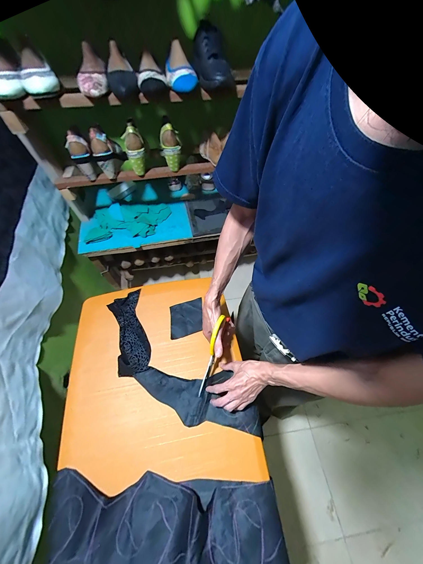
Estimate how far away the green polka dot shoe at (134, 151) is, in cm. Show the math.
Edges: (126, 125), (146, 171)
Physical span across the line of sight ≈ 18.0 cm
Span in pixels = √((146 - 126)² + (171 - 125)²) = 50 px
Focal length ≈ 210 px
Depth = focal length · physical span / span in pixels = 210 · 18.0 / 50 = 75.6 cm
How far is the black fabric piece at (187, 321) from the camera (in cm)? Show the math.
Edges: (200, 297), (171, 339)
Physical span across the line of sight ≈ 16.2 cm
Span in pixels = √((200 - 171)² + (339 - 297)²) = 51 px
Depth = focal length · physical span / span in pixels = 210 · 16.2 / 51 = 66.7 cm
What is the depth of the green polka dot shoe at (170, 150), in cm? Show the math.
Edges: (168, 122), (174, 172)
Physical span across the line of sight ≈ 18.6 cm
Span in pixels = √((174 - 168)² + (172 - 122)²) = 50 px
Depth = focal length · physical span / span in pixels = 210 · 18.6 / 50 = 78.1 cm
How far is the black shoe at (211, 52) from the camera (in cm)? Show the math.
Edges: (201, 20), (221, 90)
Physical span across the line of sight ≈ 21.6 cm
Span in pixels = √((221 - 201)² + (90 - 20)²) = 73 px
Depth = focal length · physical span / span in pixels = 210 · 21.6 / 73 = 62.1 cm
